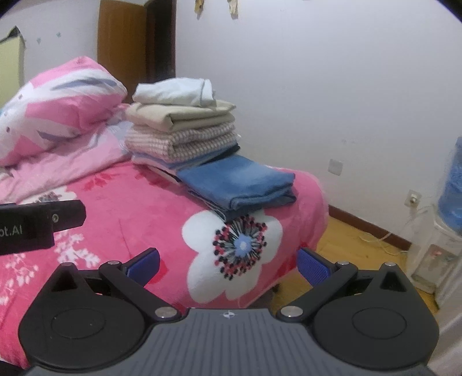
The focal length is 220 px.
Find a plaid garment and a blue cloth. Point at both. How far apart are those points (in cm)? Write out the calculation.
Plaid garment: at (188, 144), depth ≈ 50.0 cm
Blue cloth: at (234, 182), depth ≈ 46.3 cm
Gap in the image plane ≈ 14.5 cm
Depth gap = 50.0 - 46.3 = 3.7 cm
Straight-line distance = √(gap in the image plane² + depth gap²) = √(14.5² + 3.7²) = 15.0 cm
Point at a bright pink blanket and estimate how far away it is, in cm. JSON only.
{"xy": [135, 210], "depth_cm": 44.8}
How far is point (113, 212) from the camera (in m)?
0.44
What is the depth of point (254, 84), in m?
1.36
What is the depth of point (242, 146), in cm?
163.7
